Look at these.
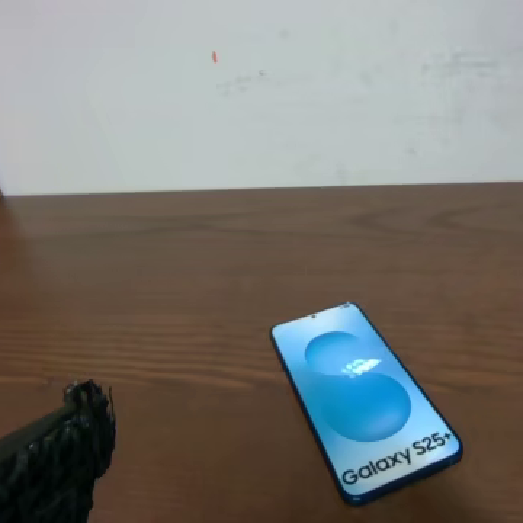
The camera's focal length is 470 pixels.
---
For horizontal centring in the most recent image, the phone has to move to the left.
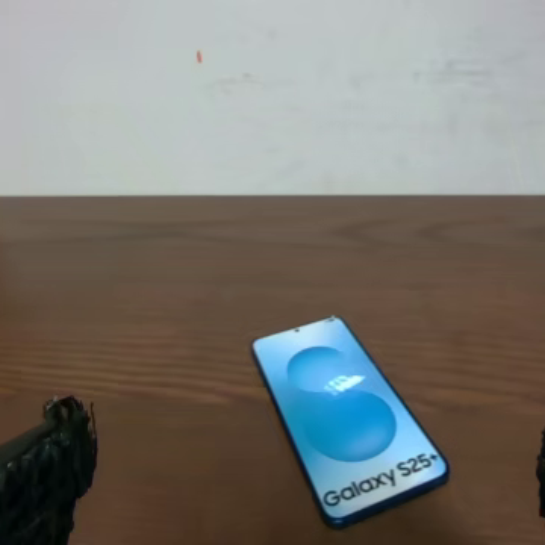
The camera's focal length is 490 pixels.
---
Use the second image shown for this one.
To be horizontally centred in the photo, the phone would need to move left.
